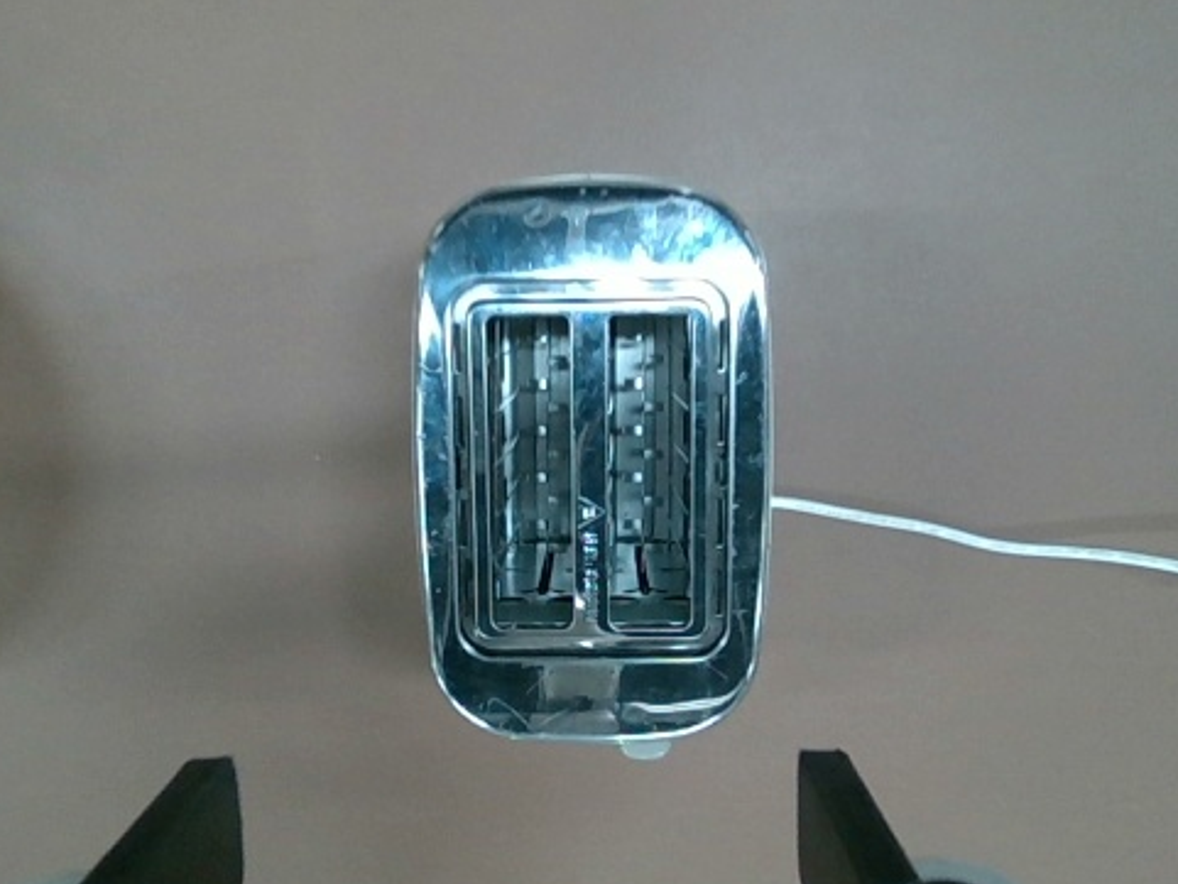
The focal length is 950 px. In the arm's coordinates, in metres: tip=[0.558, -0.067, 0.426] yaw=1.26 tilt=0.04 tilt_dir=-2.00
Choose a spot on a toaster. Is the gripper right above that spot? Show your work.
Toaster: pixel (593, 493)
Spot straight below the gripper: (576, 498)
Offset right in the image ≈ 0.008 m
Offset up in the image ≈ 0.001 m
Image right, in the arm's axes = (cos(yaw), sin(yaw)) = (cos(1.26), sin(1.26)) = (0.306, 0.952)
Image up, in the arm's axes = (-sin(yaw), cos(yaw)) = (-0.952, 0.306)
Move = offset right · image right + offset up · image up = 0.008 · (0.306, 0.952) + 0.001 · (-0.952, 0.306) = (0.001, 0.008) m
Target = tip + move = (0.558, -0.067) + (0.001, 0.008) = (0.559, -0.059) m
Distance to move = √(0.001² + 0.008²) = 0.008 m
Lined up (within 0.02 m)? 0.008 < 0.02, so yes
